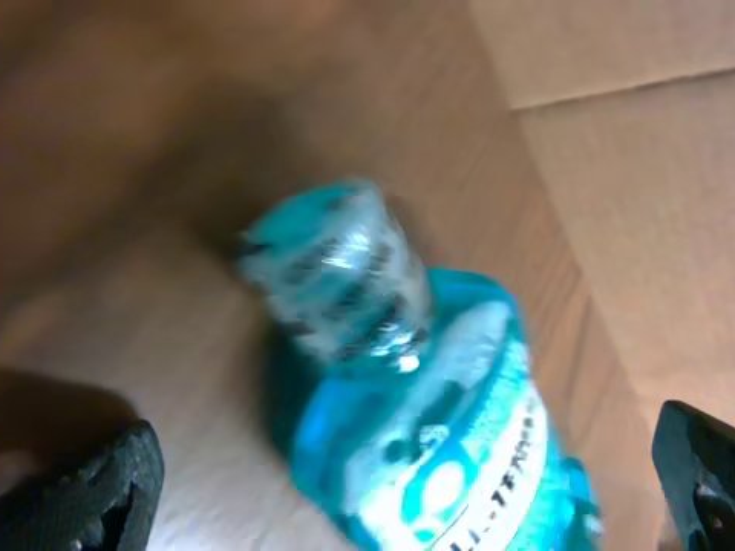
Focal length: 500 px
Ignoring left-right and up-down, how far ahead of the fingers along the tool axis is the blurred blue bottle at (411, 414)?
0.4 in
